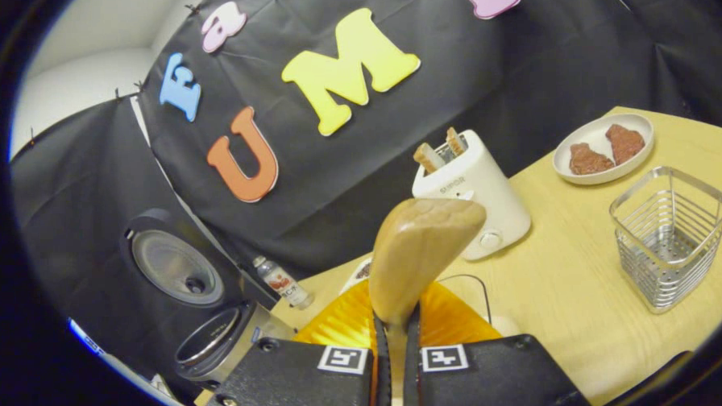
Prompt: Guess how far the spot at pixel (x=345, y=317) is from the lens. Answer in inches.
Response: 4.0

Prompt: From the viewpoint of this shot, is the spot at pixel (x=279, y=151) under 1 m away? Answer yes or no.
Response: yes

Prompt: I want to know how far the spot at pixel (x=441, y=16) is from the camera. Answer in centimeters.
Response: 50.3

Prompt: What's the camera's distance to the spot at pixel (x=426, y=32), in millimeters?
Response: 541

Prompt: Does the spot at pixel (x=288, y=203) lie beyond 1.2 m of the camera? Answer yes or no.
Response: no

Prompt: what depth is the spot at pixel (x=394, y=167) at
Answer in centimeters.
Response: 71.5

